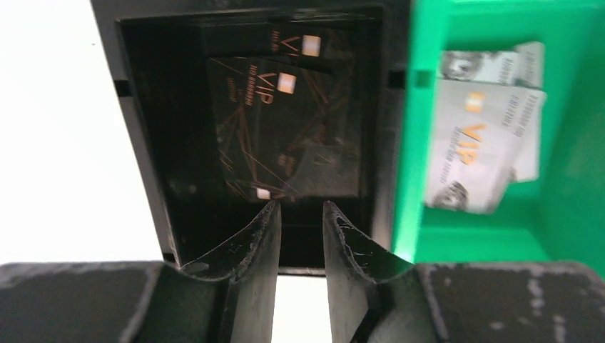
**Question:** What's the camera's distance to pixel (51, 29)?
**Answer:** Pixel (51, 29) lies at roughly 20 centimetres from the camera.

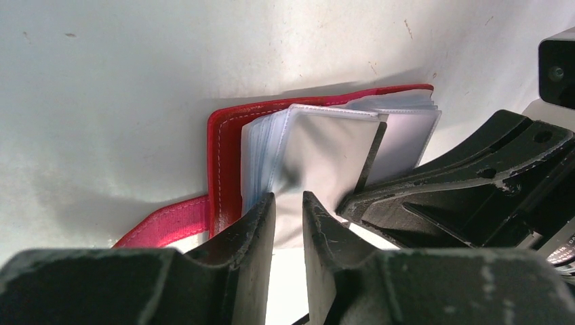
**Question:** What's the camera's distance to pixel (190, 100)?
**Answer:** Pixel (190, 100) lies at roughly 10 centimetres from the camera.

